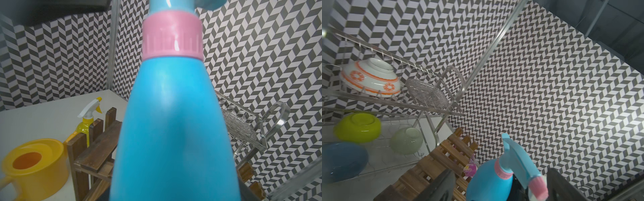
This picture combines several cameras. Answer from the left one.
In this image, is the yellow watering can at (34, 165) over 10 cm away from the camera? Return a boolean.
true
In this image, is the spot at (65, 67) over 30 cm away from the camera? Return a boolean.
true
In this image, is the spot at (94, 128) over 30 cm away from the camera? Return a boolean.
false
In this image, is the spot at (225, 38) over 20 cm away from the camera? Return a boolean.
true
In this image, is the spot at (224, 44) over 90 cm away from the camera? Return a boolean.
false
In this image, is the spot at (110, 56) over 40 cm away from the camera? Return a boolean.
true
